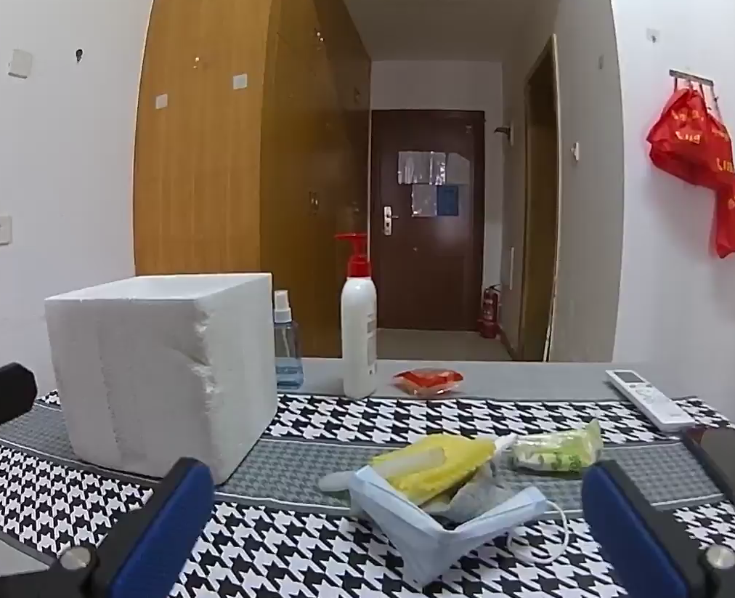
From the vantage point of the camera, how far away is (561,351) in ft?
6.577

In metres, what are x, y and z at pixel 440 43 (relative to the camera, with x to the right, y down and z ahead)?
(0.587, -2.217, 3.352)

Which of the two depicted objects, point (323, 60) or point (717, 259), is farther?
point (323, 60)

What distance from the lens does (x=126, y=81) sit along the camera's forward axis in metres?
1.482

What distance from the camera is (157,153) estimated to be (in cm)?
161.3

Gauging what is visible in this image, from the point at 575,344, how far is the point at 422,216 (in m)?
2.431

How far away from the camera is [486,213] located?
12.793 feet

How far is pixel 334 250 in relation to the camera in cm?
280.3

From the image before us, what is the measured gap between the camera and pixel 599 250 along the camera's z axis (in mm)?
1532

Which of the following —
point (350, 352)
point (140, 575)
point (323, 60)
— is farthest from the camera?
point (323, 60)

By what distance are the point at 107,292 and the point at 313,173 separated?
1.965 meters

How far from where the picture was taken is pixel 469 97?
376.0cm

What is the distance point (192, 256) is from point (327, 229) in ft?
3.545

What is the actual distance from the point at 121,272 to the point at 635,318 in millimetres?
1937

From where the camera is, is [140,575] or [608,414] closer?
[140,575]

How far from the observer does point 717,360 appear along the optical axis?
1286 millimetres

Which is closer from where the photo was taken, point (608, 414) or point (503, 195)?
point (608, 414)

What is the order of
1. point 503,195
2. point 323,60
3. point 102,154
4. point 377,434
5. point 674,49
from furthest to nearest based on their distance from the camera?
point 503,195 > point 323,60 > point 102,154 > point 674,49 > point 377,434

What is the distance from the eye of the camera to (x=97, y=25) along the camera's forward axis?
122.7 cm

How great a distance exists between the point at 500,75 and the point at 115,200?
138.14 inches

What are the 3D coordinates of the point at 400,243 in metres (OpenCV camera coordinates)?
(0.299, -0.506, 4.054)

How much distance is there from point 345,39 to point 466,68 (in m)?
1.511

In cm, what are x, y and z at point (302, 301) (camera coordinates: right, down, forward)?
(-31.7, 1.2, 216.0)
